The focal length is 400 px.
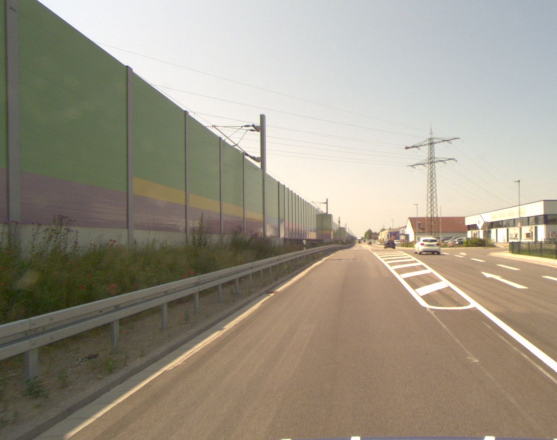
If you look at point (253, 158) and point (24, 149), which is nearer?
point (24, 149)

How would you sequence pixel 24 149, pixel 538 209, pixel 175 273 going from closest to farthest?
pixel 24 149 < pixel 175 273 < pixel 538 209

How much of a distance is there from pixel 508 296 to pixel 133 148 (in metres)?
11.5

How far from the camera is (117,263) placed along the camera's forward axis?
909 cm

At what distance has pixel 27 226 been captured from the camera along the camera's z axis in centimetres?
886

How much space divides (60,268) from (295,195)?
1302 inches

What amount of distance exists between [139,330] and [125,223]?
4.71 meters

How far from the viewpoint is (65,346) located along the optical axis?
476 cm

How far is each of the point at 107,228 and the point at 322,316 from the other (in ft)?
20.6

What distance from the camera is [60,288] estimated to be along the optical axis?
7.05m

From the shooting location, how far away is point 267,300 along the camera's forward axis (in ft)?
35.5

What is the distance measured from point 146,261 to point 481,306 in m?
8.14

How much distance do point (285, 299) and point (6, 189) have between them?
6107 millimetres

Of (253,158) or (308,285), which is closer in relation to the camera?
(308,285)

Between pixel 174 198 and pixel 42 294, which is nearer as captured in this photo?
pixel 42 294

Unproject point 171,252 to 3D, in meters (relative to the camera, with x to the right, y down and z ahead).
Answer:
(-2.90, 0.99, 12.38)

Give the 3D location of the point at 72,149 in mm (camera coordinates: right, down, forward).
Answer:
(-4423, -1554, 10142)

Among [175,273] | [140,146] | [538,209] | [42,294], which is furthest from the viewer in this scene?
[538,209]

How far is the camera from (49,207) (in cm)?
942

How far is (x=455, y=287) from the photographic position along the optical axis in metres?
12.2

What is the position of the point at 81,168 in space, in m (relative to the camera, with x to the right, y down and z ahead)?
(-4.37, -1.17, 10.41)

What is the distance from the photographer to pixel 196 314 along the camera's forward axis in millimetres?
8321

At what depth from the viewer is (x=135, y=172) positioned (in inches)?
495
